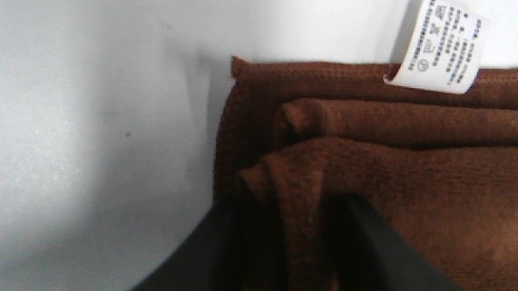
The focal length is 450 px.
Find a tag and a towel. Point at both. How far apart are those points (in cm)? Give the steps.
Tag: pixel (440, 43), depth ≈ 13.5 cm
Towel: pixel (453, 186), depth ≈ 12.6 cm
Difference across the image ≈ 4.2 cm
Depth difference = 13.5 − 12.6 = 0.9 cm
Total distance = √(difference across the image² + depth difference²) = √(4.2² + 0.9²) = 4.3 cm
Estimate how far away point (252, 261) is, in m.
0.11
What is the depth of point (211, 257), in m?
0.09
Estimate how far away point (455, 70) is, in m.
0.14
